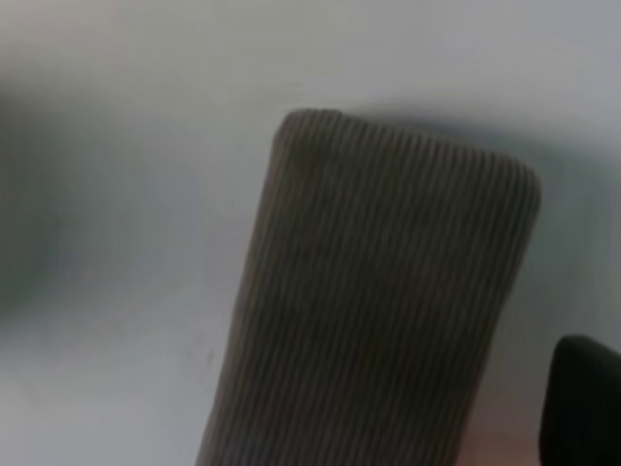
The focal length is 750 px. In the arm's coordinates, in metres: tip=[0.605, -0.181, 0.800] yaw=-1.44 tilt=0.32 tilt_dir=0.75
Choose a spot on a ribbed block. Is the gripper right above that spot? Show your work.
Ribbed block: at (387, 282)
Spot straight below the gripper: (285, 245)
Error right in the picture ≈ 0.024 m
Error up in the picture ≈ 0.002 m
Picture right, in the arm's axes = (cos(yaw), sin(yaw)) = (cos(-1.44), sin(-1.44)) = (0.130, -0.991)
Picture up, in the arm's axes = (-sin(yaw), cos(yaw)) = (0.991, 0.130)
Move = error right * picture right + error up * picture up = 0.024 * (0.130, -0.991) + 0.002 * (0.991, 0.130) = (0.005, -0.024) m
Target = tip + move = (0.605, -0.181) + (0.005, -0.024) = (0.610, -0.205) m
Length of the move = sqrt(0.005^2 + (-0.024)^2) = 0.025 m
Lined up (within 0.02 m)? 0.025 >= 0.02, so no
